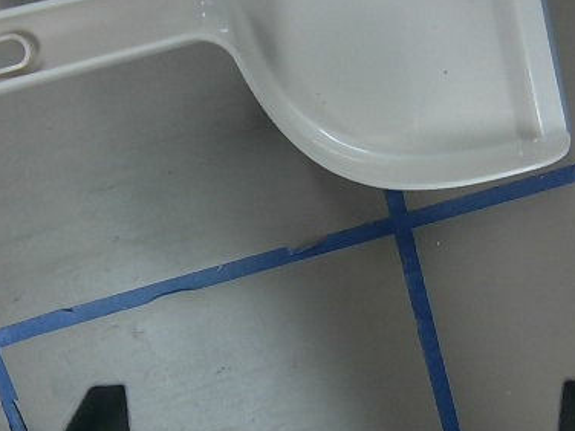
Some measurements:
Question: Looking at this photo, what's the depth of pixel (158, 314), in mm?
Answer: 393

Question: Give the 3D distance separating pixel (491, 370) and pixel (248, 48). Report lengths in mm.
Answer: 226

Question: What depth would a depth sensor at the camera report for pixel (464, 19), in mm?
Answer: 370

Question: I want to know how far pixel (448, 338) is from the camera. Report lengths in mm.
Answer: 401

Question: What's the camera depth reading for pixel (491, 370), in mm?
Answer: 403

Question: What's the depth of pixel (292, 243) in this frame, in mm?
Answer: 393

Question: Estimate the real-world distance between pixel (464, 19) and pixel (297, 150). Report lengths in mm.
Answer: 110

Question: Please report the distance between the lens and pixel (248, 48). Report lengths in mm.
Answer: 372

